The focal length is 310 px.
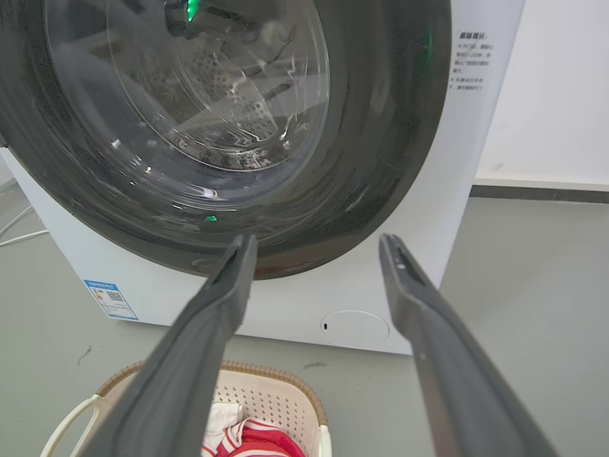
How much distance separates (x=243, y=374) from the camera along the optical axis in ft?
1.397

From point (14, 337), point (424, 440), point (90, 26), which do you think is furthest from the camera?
point (14, 337)

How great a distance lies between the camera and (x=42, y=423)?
1.691ft

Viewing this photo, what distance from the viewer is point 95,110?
374mm

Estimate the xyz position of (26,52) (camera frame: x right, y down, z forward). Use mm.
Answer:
(-294, -186, 320)

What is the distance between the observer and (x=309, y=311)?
0.518 m

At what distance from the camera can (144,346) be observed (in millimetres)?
623

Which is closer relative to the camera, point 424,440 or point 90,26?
point 90,26

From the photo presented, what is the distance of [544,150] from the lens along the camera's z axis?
862 millimetres

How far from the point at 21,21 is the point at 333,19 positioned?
31.7 cm

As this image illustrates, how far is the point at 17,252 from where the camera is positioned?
2.918 ft

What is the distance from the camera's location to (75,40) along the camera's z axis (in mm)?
331

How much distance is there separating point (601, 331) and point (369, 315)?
494 mm

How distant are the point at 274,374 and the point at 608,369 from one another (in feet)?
1.961

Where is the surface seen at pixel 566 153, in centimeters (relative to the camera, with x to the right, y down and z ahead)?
(74.6, -21.5, 85.4)

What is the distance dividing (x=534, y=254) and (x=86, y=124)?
95.0 centimetres

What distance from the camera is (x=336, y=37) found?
255mm

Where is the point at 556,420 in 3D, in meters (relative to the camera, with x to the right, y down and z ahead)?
(0.400, 0.306, 0.472)

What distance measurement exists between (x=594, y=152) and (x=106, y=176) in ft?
3.835

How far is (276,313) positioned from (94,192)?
0.322 m

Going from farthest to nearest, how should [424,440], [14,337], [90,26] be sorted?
[14,337]
[424,440]
[90,26]

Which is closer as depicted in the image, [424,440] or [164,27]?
[164,27]

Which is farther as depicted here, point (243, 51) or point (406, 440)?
point (406, 440)
